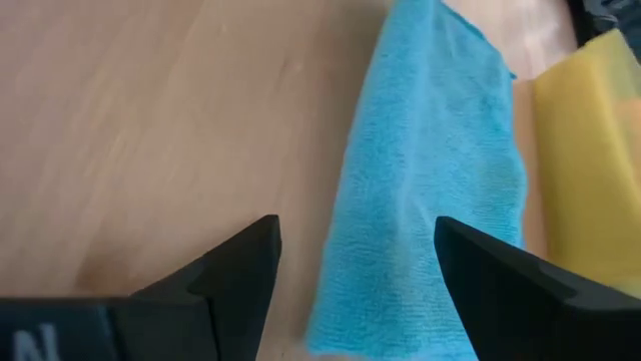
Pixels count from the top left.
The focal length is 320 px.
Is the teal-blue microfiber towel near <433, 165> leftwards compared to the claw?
no
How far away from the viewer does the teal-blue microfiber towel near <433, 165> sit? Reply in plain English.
Estimated at 150 millimetres.
